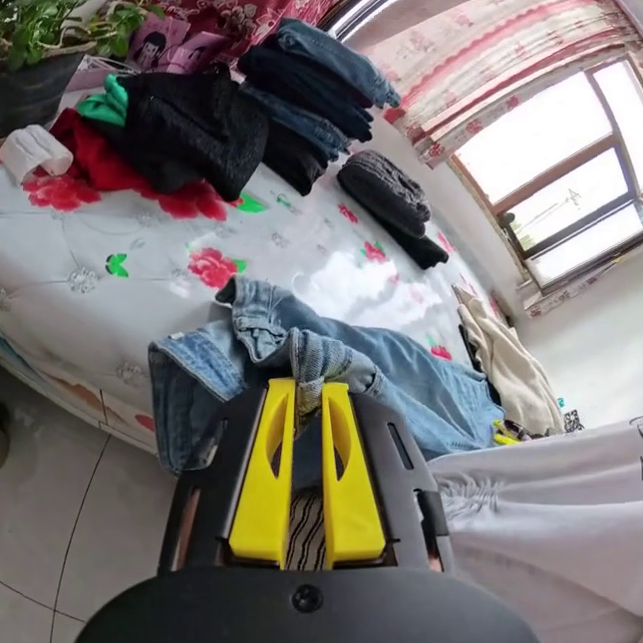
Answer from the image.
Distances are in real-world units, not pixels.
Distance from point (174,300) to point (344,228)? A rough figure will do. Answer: 0.51 m
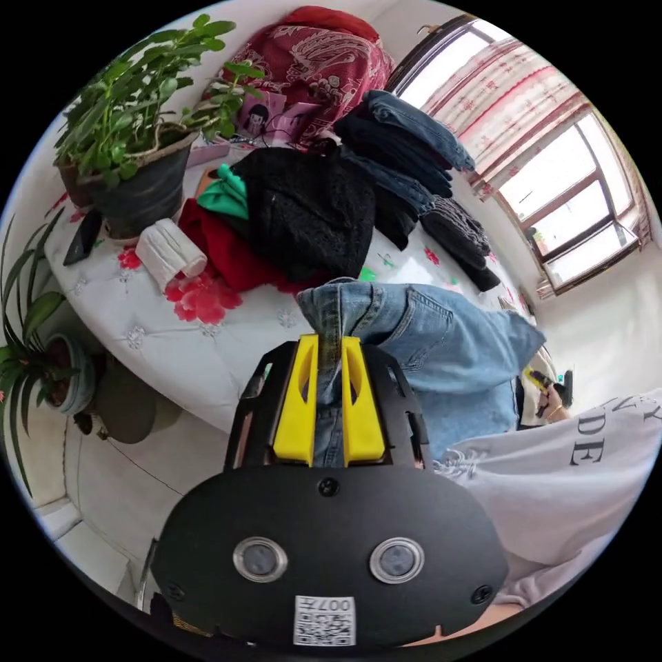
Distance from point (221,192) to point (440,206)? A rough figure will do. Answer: 0.72 m
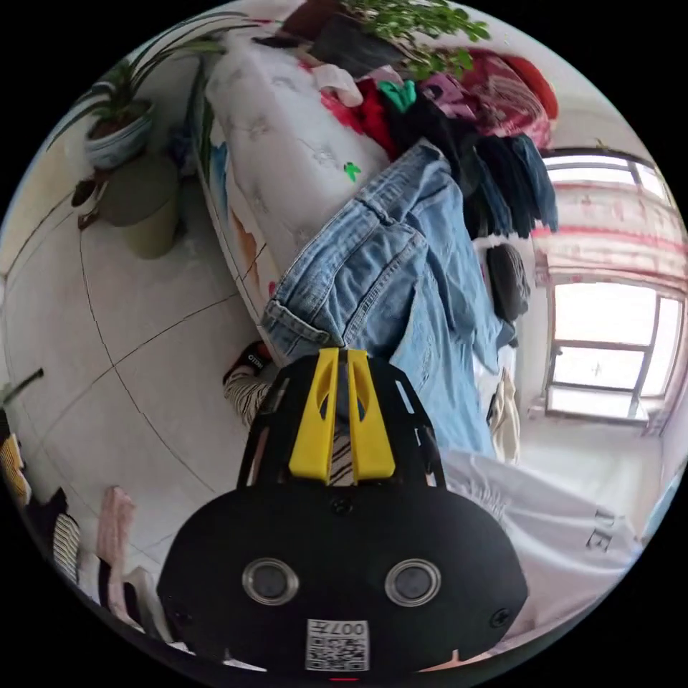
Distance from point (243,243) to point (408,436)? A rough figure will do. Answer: 0.45 m
